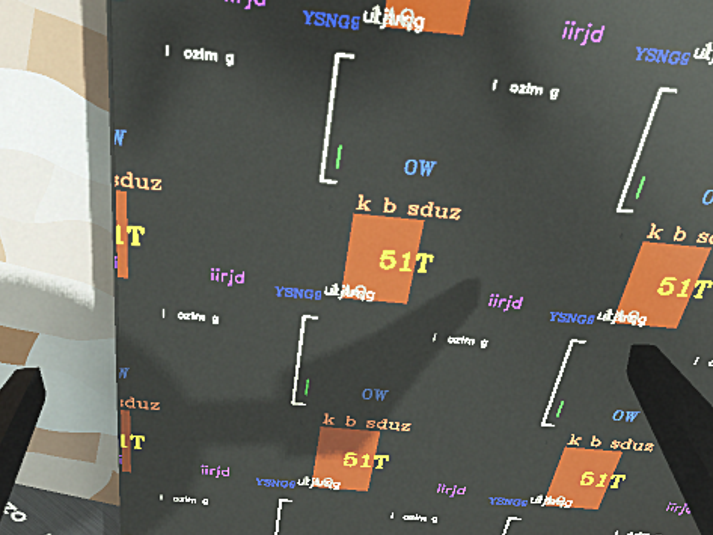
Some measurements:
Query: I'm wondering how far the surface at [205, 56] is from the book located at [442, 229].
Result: Close to 5.2 cm.
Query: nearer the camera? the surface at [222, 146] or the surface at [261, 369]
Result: It looks like the surface at [222, 146] is nearer.
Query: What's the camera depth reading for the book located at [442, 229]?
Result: It's roughly 15.4 cm from the lens.
